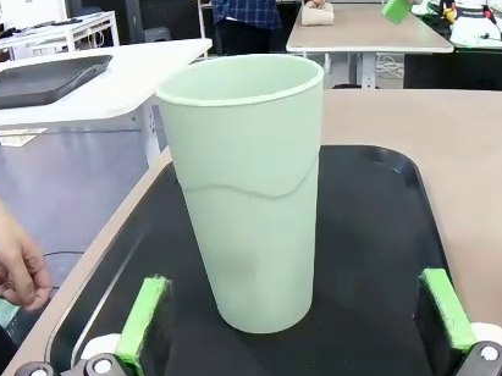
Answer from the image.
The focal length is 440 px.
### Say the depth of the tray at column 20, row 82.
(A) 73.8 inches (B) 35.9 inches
(B)

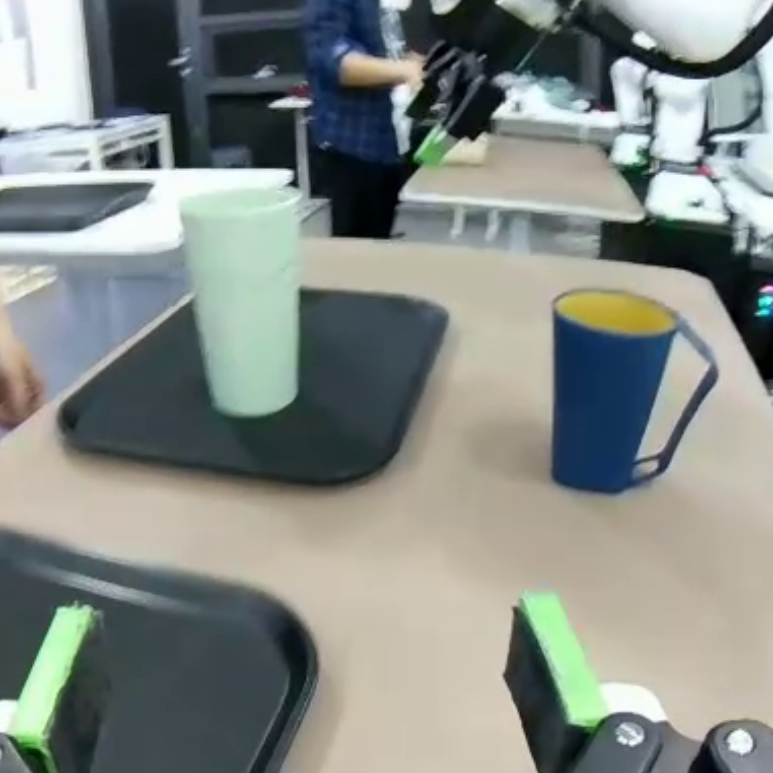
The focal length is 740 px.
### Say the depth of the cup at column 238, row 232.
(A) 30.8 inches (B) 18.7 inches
(B)

